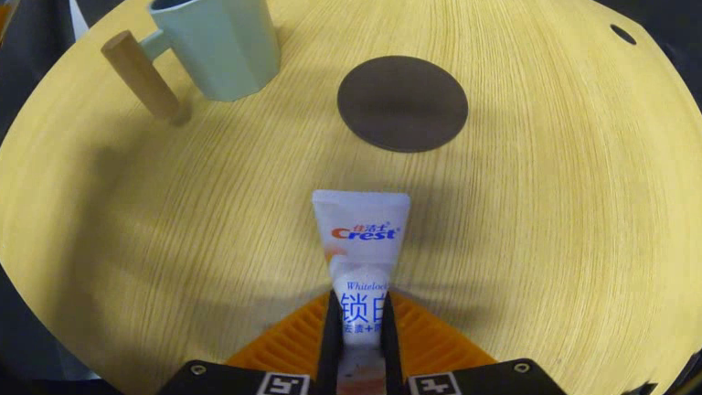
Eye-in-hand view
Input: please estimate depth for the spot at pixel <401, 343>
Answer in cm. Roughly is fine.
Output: About 10 cm.
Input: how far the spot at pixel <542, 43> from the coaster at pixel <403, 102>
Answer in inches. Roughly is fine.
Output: About 8 in, straight-line.
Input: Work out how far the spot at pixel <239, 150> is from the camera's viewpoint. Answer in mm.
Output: 196 mm.
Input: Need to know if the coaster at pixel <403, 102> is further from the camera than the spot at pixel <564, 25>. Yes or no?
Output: no
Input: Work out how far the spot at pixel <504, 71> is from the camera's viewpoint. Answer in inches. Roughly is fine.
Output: Approximately 8 in.
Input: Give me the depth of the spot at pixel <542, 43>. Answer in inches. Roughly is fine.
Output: 9 in, roughly.
